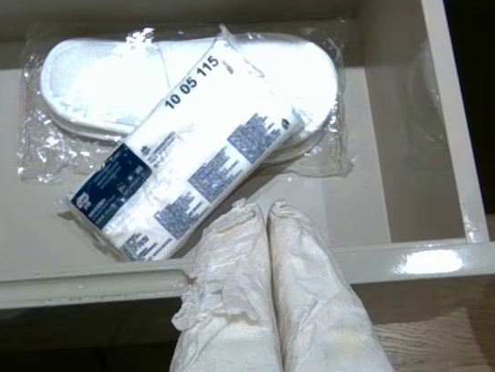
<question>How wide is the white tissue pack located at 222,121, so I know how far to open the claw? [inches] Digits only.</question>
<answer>3.8</answer>
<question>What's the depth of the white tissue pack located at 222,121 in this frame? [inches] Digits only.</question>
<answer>19.1</answer>
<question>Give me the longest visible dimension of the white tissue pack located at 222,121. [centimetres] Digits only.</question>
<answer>19.0</answer>
